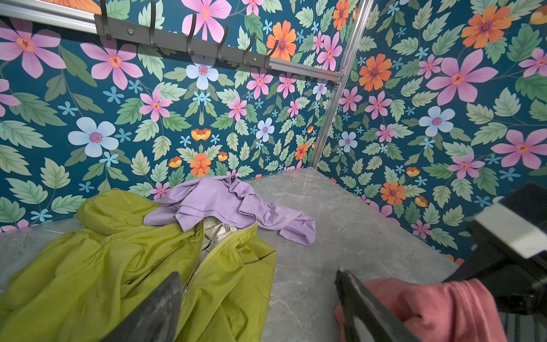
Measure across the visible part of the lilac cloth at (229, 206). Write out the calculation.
Actual span ≈ 41.9 cm
Opposite edges: (159, 198), (305, 215)
Span in pixels = √((305 - 159)² + (215 - 198)²) = 147 px
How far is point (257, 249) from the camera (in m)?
0.447
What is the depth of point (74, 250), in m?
0.308
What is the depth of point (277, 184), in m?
0.763
